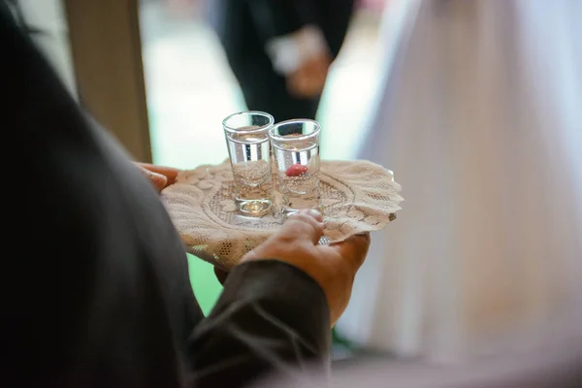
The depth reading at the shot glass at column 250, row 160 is 96.3 centimetres.
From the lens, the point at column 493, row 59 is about 140.5 centimetres away.
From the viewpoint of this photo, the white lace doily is 89.5 centimetres away.
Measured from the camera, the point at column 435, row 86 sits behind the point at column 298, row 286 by 67.5 centimetres.
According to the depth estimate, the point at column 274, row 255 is 77.3 centimetres from the camera.
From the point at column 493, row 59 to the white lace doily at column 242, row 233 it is 64.8 centimetres.
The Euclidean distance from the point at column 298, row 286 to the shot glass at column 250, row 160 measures 23.5 centimetres.
